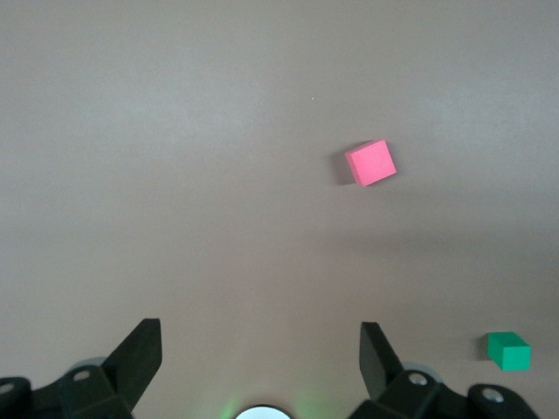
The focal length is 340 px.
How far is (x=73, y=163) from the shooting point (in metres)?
0.629

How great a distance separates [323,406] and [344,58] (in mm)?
688

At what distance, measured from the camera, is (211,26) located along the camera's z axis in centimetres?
57.6

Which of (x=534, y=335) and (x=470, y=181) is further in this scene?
(x=534, y=335)

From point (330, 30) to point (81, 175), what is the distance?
523mm

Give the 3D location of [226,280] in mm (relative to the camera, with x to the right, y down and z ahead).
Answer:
(-109, 132, 665)

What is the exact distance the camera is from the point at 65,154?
62.6 cm

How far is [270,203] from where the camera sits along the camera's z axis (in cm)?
63.2

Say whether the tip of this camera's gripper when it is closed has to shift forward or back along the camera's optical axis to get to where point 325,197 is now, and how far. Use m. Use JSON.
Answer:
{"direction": "forward", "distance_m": 0.463}

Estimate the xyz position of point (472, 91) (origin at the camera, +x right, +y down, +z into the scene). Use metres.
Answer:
(0.331, -0.212, 0.583)

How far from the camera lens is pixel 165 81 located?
59.6cm

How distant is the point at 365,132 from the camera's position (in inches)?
23.72

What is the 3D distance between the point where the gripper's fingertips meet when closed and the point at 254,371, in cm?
60.2

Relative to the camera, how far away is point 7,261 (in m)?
0.671

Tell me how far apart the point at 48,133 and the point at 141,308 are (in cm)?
37.6

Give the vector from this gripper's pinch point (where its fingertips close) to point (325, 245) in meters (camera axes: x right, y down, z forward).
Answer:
(0.092, -0.001, 0.480)

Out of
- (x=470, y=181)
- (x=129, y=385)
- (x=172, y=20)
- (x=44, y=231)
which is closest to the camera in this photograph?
(x=129, y=385)

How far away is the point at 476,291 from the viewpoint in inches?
25.73

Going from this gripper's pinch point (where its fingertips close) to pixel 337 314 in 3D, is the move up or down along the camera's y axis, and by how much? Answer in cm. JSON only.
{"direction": "down", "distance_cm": 13.9}

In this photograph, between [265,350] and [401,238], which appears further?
[265,350]

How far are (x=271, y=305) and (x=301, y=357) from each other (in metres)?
0.129

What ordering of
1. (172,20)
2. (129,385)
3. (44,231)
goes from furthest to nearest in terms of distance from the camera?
(44,231), (172,20), (129,385)

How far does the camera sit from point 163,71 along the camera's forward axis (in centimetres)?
59.2

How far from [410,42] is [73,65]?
23.16 inches

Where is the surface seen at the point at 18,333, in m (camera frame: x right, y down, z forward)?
(-0.550, 0.252, 0.701)

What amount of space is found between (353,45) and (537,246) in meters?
0.505
